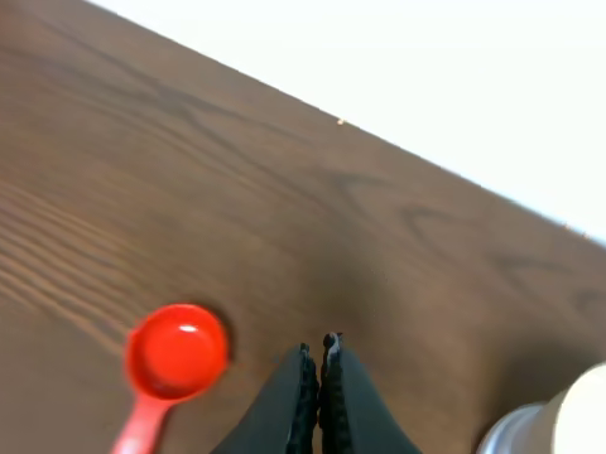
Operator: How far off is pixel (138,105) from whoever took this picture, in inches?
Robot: Around 17 in.
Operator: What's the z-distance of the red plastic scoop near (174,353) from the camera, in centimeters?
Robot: The red plastic scoop near (174,353) sits about 30 cm away.
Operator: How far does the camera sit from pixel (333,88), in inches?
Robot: It's about 19 in away.
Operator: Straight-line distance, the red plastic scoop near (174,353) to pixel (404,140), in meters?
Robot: Approximately 0.34 m.
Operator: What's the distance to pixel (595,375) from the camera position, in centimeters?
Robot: It's about 24 cm away.
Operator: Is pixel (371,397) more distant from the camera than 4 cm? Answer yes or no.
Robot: Yes
